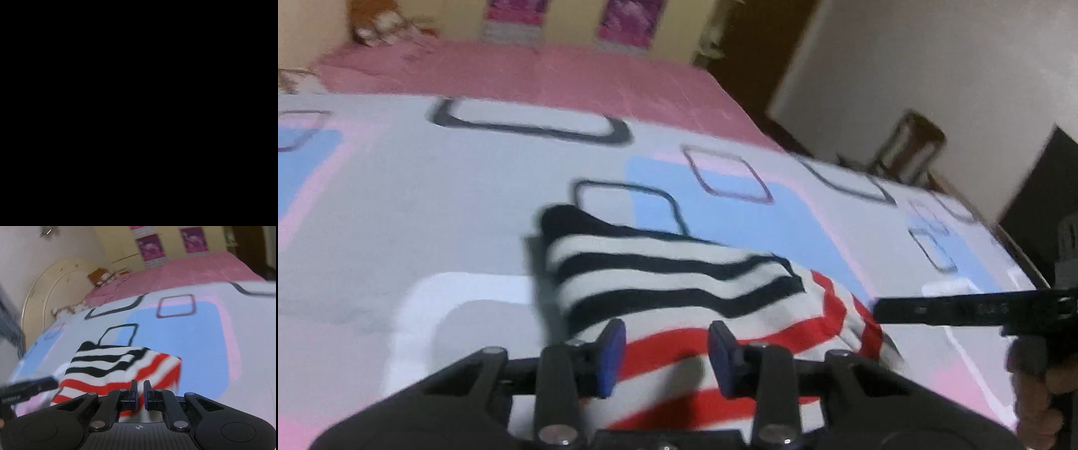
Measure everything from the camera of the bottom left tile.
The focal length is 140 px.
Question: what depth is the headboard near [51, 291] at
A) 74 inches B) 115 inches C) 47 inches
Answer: C

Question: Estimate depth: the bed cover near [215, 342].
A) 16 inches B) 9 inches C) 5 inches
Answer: B

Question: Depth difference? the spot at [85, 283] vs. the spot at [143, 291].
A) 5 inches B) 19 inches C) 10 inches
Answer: B

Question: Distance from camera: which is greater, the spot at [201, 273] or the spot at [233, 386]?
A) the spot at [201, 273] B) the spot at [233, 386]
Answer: A

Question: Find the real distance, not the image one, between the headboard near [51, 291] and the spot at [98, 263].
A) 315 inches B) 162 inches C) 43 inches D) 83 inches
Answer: C

